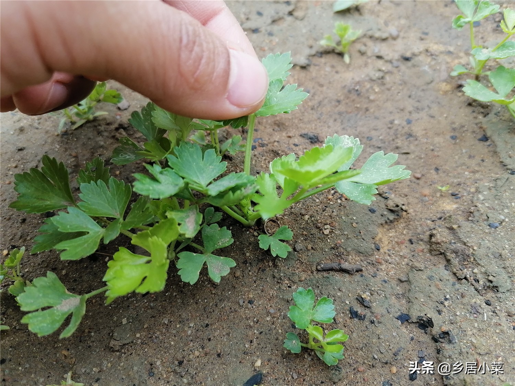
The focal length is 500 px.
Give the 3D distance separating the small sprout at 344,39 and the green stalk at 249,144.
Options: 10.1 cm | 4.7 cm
10.1 cm
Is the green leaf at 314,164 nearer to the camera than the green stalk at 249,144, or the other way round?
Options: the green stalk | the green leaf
the green leaf
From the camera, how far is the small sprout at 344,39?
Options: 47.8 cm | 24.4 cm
24.4 cm
